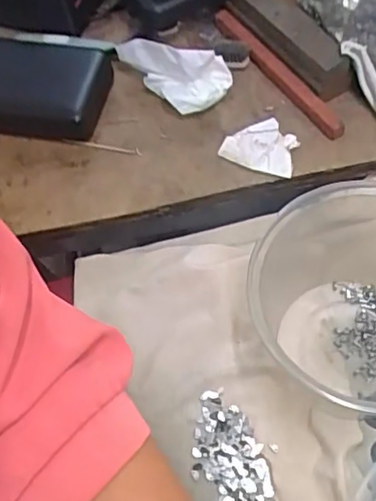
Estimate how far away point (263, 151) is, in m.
0.399
